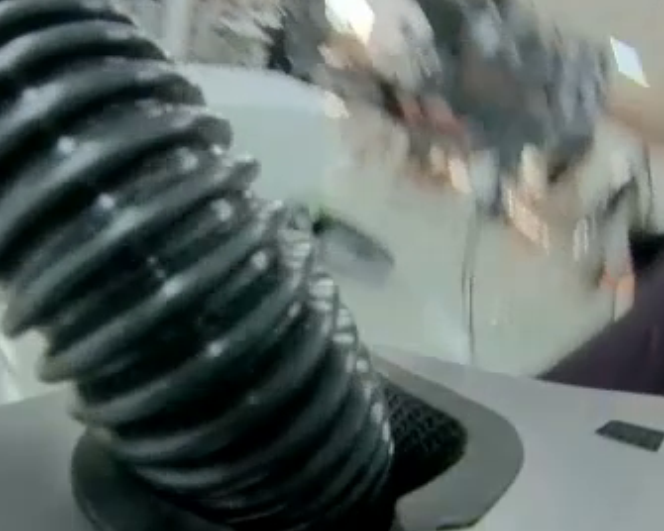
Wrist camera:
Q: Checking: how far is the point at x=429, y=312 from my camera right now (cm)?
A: Approx. 162.7 centimeters.
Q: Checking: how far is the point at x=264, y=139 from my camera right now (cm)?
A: Approx. 140.9 centimeters.
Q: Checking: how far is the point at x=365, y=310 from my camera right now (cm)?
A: Approx. 143.5 centimeters.
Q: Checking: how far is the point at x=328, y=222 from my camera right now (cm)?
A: Approx. 151.4 centimeters.
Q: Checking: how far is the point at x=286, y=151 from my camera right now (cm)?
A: Approx. 159.7 centimeters.
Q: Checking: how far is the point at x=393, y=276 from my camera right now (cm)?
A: Approx. 171.7 centimeters.
